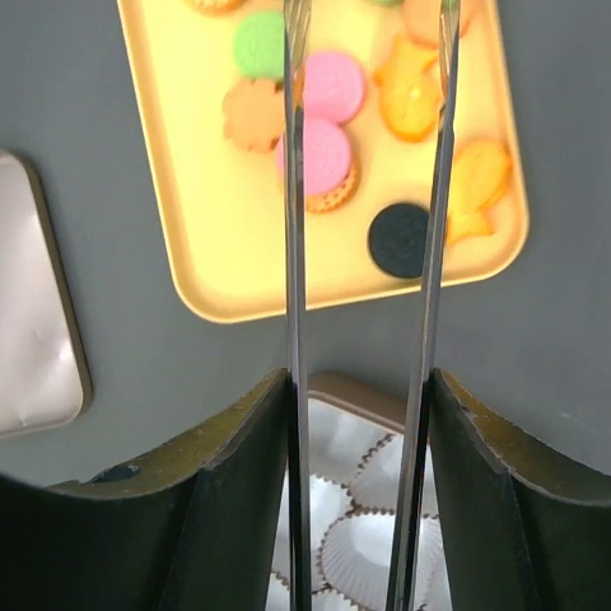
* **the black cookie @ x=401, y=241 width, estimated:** 1.4 inches
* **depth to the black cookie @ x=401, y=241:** 11.8 inches
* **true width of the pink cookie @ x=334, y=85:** 1.4 inches
